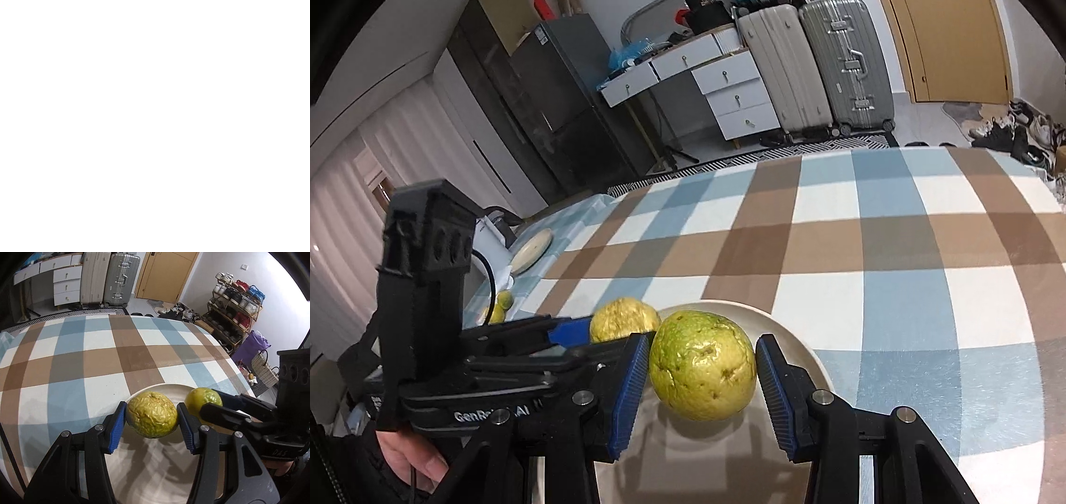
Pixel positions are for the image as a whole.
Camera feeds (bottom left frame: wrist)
(1) Would you mind estimating how wide the wrinkly yellow-green fruit located at column 152, row 416 is?
Solution: About 4.6 centimetres across.
(2) Which has the lower depth value, the checked tablecloth located at column 77, row 360 or the plate located at column 155, row 465?
Solution: Pretty sure it's the plate.
